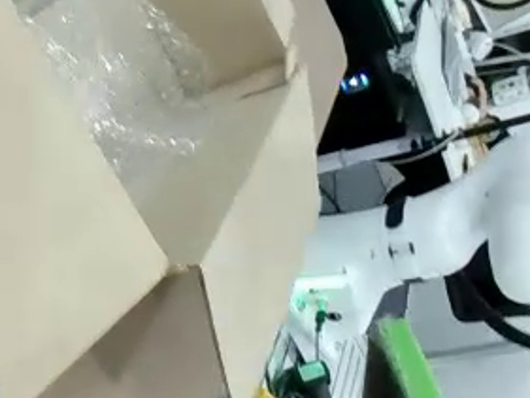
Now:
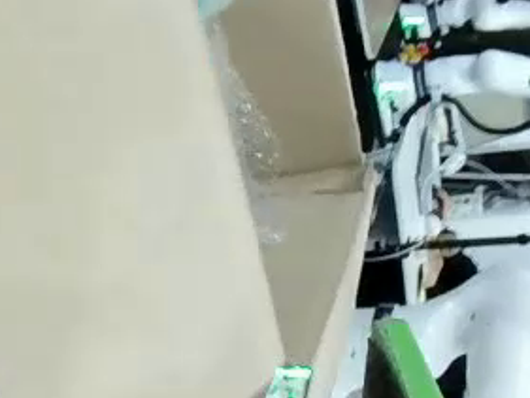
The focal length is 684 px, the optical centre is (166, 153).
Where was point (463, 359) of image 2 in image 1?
[485, 245]
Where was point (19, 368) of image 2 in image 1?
out of view
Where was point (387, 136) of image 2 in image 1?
[400, 32]
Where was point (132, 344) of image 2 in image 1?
out of view
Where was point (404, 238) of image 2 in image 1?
[439, 132]
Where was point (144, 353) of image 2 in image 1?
out of view
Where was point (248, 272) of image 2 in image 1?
[98, 181]
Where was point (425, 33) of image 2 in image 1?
out of view
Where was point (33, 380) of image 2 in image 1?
out of view
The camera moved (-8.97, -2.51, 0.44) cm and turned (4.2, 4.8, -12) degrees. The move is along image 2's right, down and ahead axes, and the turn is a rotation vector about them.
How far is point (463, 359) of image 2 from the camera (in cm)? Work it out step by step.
In image 1: (485, 245)
Lens distortion: too large to triangulate
Depth by eye ≈ 82.5 cm
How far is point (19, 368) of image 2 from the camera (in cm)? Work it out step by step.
In image 1: out of view, so can't triangulate
Depth by eye ≈ 20.5 cm
